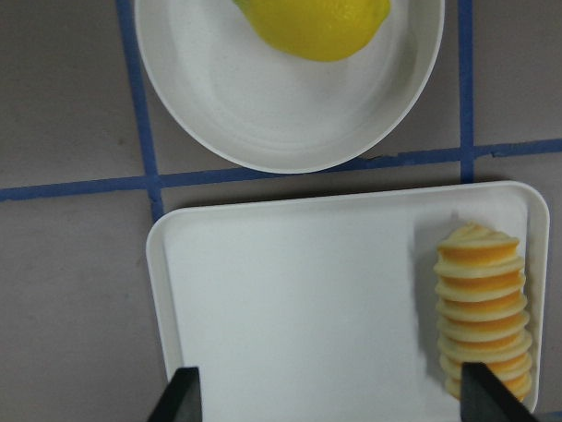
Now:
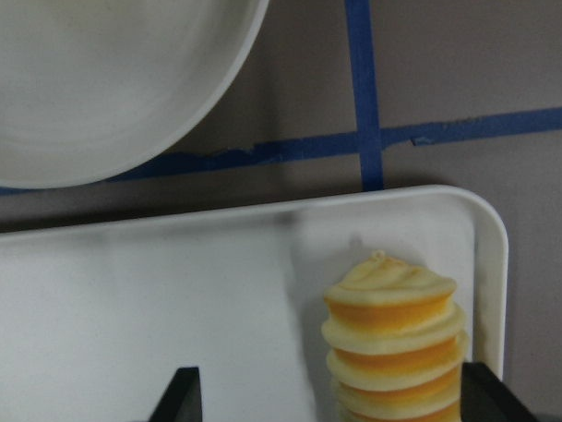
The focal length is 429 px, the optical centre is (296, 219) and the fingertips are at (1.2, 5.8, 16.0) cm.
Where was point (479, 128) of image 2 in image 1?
[532, 148]
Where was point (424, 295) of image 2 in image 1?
[503, 243]
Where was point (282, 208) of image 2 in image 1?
[415, 192]
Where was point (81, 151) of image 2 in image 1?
[304, 154]
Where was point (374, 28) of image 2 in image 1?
[474, 88]
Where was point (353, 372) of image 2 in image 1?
[456, 291]
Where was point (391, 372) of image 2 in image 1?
[483, 289]
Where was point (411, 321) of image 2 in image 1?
[495, 258]
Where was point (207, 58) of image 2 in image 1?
[383, 103]
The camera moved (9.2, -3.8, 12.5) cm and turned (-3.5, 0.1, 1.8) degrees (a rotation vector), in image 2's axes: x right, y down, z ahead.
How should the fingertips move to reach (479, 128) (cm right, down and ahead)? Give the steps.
Match in image 1: (532, 148)
Lens distortion: small
Corrected for the turn = (532, 148) rotated by (3.5, -0.1, -1.8) degrees = (531, 113)
Parallax in x = 531 - 479 = 52 px
Pixels from centre = 531 - 296 = 235 px
Depth = (focal length * move right - pixels from centre * move ahead) / parallax = (429 * 9.2 - 235 * 12.5) / 52 = (3946.8 - 2937.5) / 52 = 1009.3 / 52 = 19.4 cm
Right of the camera = (x - centre x) * depth / focal length = (479 - 296) * 19.4 / 429 = 8.3 cm
Down from the camera = (y - centre y) * depth / focal length = (128 - 219) * 19.4 / 429 = -4.1 cm
Offset = (right, down, depth) - fingertips = (8.3, -4.1, 19.4) - (1.2, 5.8, 16.0) = (7.1, -9.9, 3.4) cm
Is that point where the fingertips would close? no
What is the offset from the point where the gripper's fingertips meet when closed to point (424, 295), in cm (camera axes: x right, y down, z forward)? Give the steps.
Match in image 1: (503, 243)
Lens distortion: small
Corrected for the turn = (503, 243) rotated by (3.5, -0.1, -1.8) degrees = (502, 210)
Parallax in y = 210 - 295 = -85 px
Pixels from centre = 210 - 219 = -9 px
Depth = (focal length * move down - pixels from centre * move ahead) / parallax = (429 * (-3.8) - (-9) * 12.5) / (-85) = (-1630.2 - (-112.5)) / (-85) = -1517.7 / (-85) = 17.9 cm
Right of the camera = (x - centre x) * depth / focal length = (424 - 296) * 17.9 / 429 = 5.3 cm
Down from the camera = (y - centre y) * depth / focal length = (295 - 219) * 17.9 / 429 = 3.2 cm
Offset = (right, down, depth) - fingertips = (5.3, 3.2, 17.9) - (1.2, 5.8, 16.0) = (4.1, -2.6, 1.9) cm
Is that point where the fingertips would close? no
